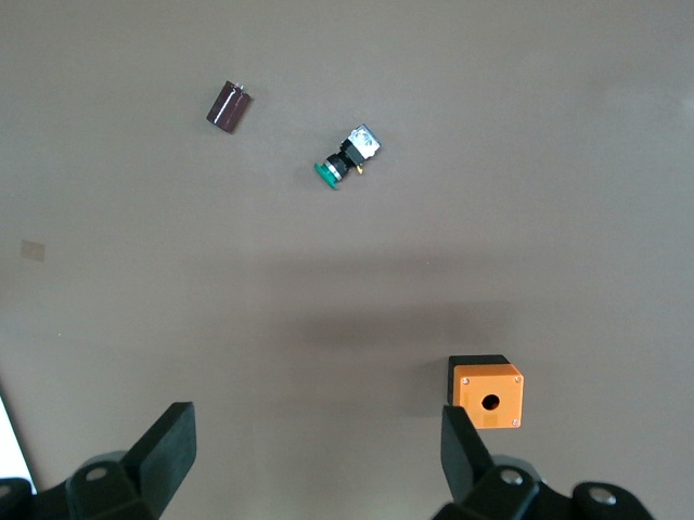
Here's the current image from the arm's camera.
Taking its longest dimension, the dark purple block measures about 0.05 meters.
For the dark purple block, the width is 0.03 meters.
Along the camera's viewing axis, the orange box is 0.51 meters out.
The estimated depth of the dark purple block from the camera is 0.48 meters.
